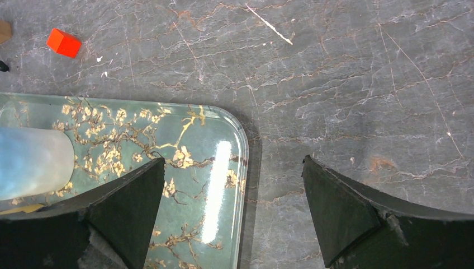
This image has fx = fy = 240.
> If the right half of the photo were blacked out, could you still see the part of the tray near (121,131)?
yes
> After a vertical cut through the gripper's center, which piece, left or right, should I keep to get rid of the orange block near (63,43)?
right
